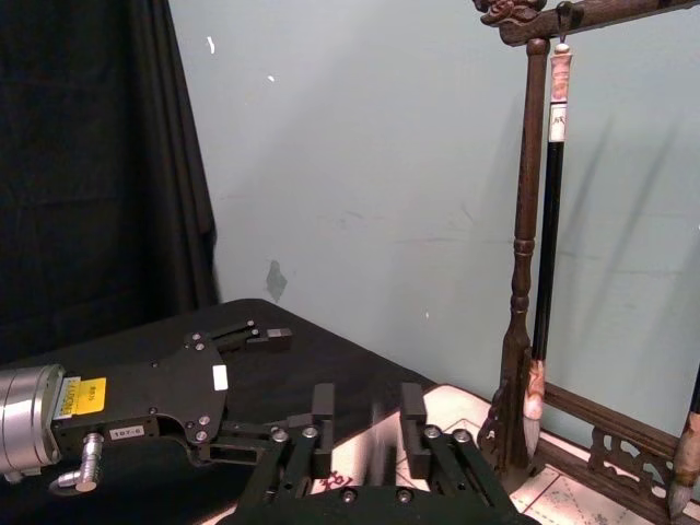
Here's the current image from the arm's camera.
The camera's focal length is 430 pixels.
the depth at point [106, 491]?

It's 364 millimetres away.

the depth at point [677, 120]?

It's 288 millimetres away.

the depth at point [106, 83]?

It's 788 millimetres away.

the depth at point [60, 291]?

It's 791 millimetres away.

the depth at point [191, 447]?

It's 249 millimetres away.

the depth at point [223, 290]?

It's 932 millimetres away.

